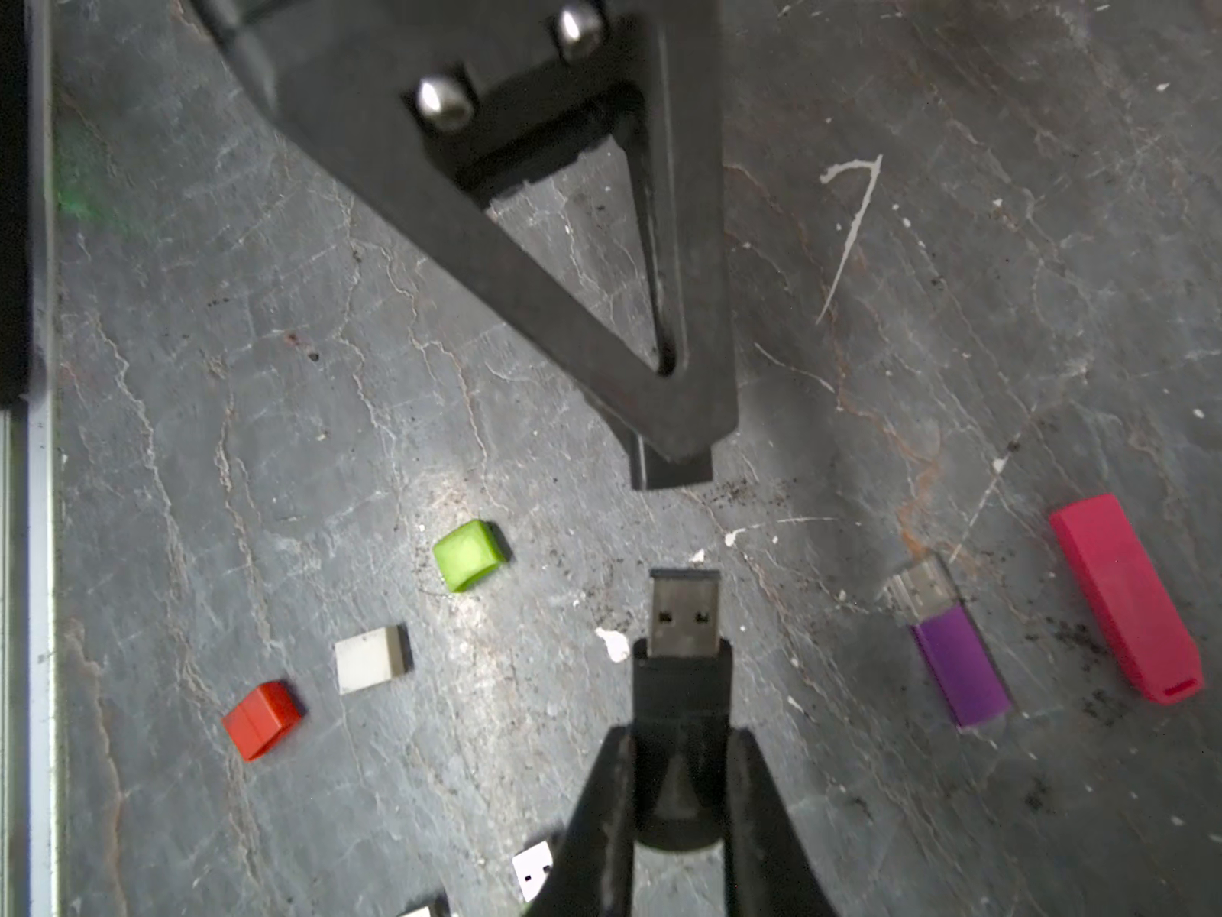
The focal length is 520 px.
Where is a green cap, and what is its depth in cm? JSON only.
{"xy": [467, 553], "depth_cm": 17.4}
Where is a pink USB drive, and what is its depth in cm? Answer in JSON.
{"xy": [1126, 594], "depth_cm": 15.9}
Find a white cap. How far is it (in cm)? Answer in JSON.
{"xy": [369, 659], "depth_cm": 17.0}
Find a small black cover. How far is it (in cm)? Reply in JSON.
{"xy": [669, 471], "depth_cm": 10.6}
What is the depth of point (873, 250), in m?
0.194
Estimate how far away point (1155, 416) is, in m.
0.177
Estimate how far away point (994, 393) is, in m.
0.181
